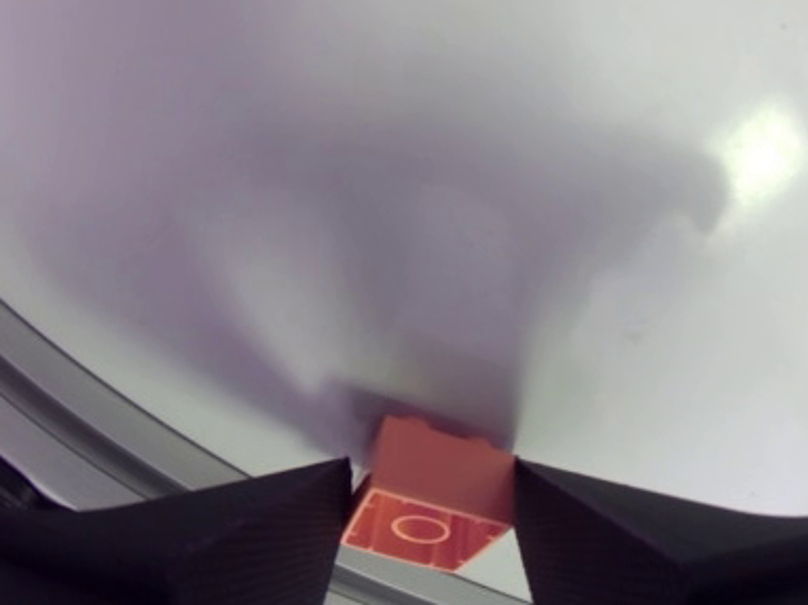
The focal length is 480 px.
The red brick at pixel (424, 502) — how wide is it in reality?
Looks like 37 millimetres.
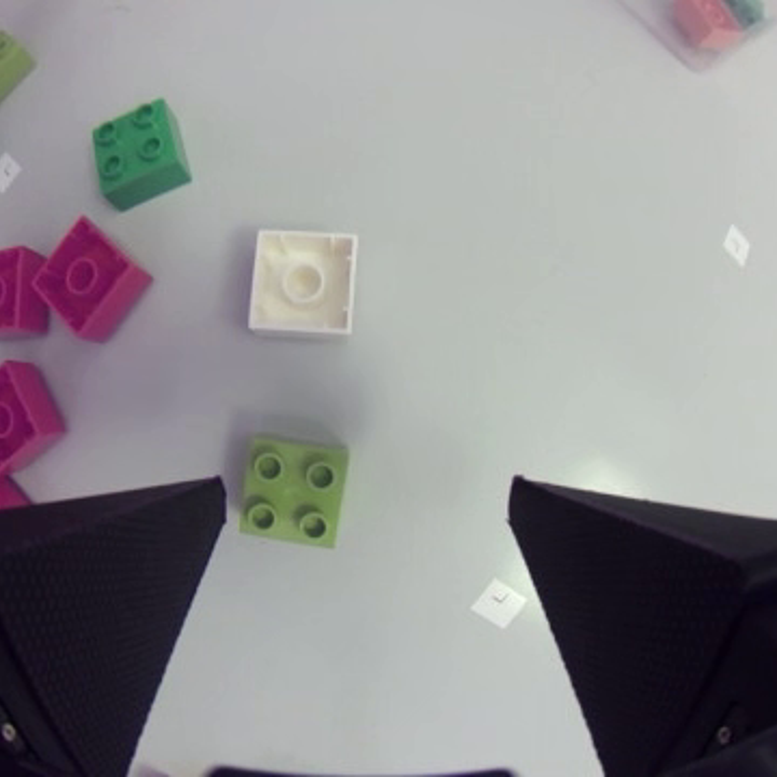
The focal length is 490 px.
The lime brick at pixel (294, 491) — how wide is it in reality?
Looks like 30 millimetres.
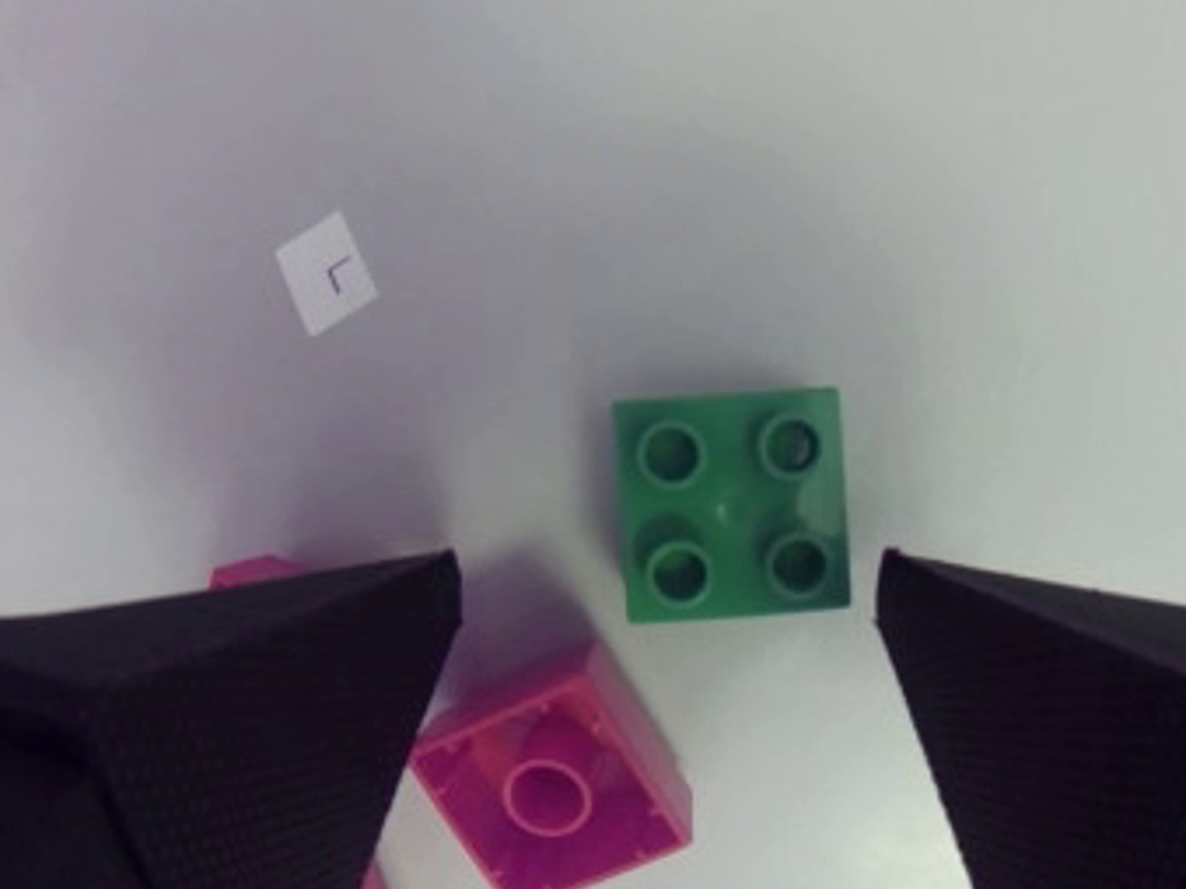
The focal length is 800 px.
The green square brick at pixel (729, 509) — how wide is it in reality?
Looks like 31 millimetres.
